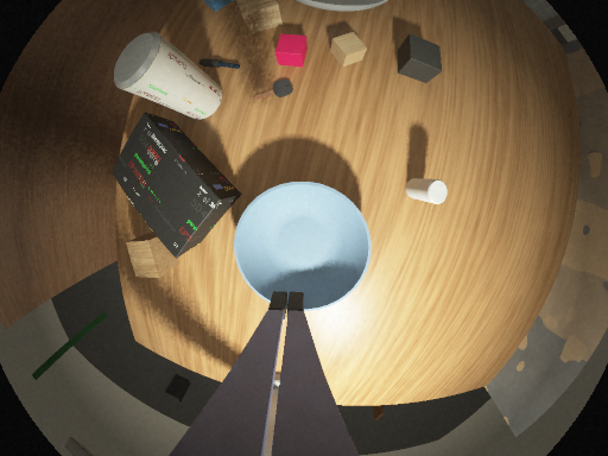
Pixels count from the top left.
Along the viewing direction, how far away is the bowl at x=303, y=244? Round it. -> 10 inches
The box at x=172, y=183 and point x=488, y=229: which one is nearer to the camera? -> the box at x=172, y=183
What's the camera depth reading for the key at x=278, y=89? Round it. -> 8 inches
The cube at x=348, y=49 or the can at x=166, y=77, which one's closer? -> the can
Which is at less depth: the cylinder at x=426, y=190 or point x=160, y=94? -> point x=160, y=94
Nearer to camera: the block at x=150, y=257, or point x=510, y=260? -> the block at x=150, y=257
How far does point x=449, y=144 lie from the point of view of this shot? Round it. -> 8 inches
